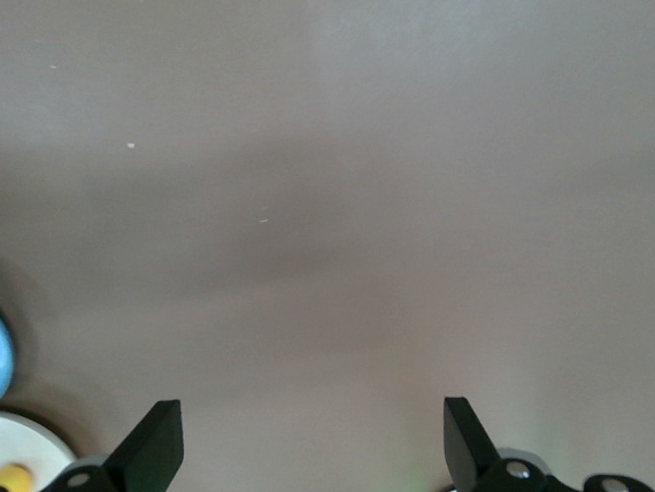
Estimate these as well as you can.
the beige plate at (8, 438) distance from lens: 58.6 centimetres
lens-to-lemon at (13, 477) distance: 58.1 centimetres
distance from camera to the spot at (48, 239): 51.7 centimetres
